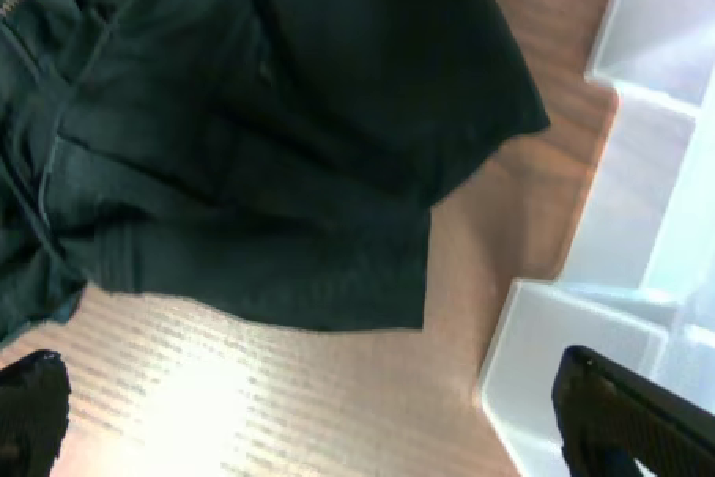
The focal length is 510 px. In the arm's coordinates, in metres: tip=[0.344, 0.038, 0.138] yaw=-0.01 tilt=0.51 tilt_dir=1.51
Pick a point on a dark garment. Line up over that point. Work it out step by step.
Dark garment: at (181, 120)
Going straight down, the gripper lands at: (289, 291)
Error right in the picture ≈ -0.038 m
Error up in the picture ≈ 0.062 m
Picture right, in the arm's axes = (cos(yaw), sin(yaw)) = (cos(-0.01), sin(-0.01)) = (1.000, -0.010)
Picture up, in the arm's axes = (-sin(yaw), cos(yaw)) = (0.010, 1.000)
Move = error right × picture right + error up × picture up = -0.038 × (1.000, -0.010) + 0.062 × (0.010, 1.000) = (-0.037, 0.062) m
Goal = tip + move = (0.344, 0.038) + (-0.037, 0.062) = (0.307, 0.100) m
Distance to move = √((-0.037)² + 0.062²) = 0.072 m
Lined up before moving (within 0.02 m)? 0.072 ≥ 0.02, so no
